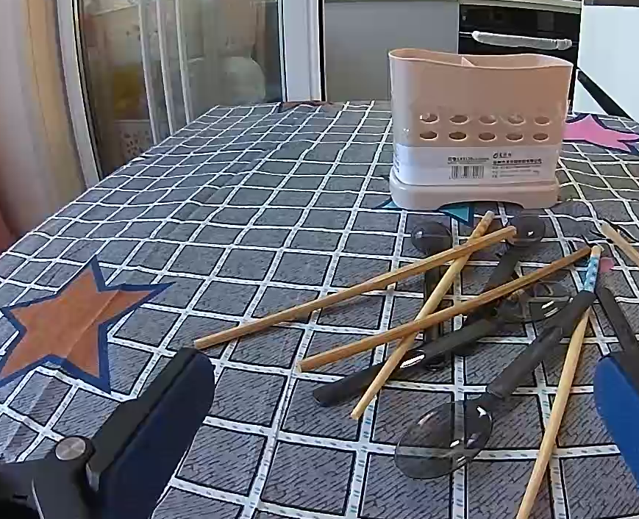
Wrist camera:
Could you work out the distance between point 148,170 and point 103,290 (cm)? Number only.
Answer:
27.5
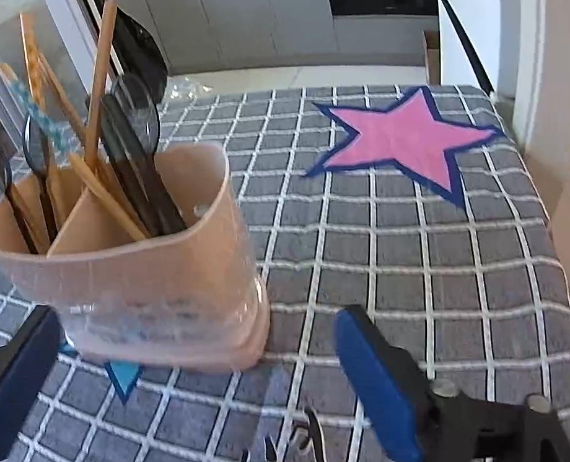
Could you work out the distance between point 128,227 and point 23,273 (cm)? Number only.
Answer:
6.8
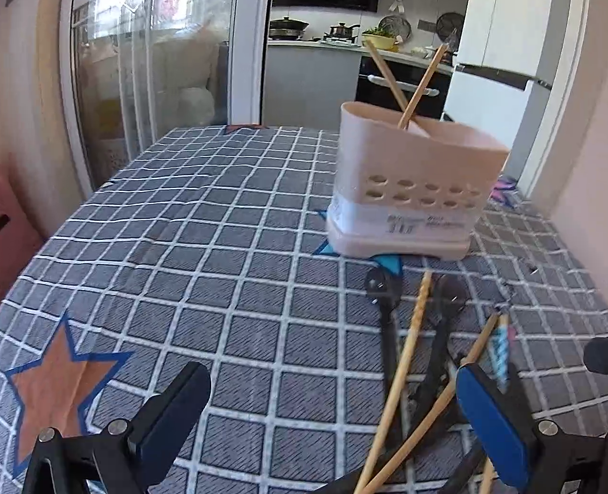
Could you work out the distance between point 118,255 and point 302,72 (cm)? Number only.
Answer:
189.8
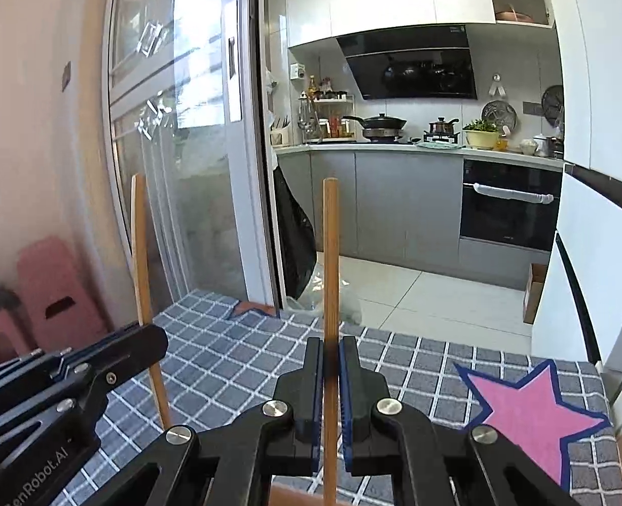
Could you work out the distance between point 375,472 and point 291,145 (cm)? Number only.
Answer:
230.3
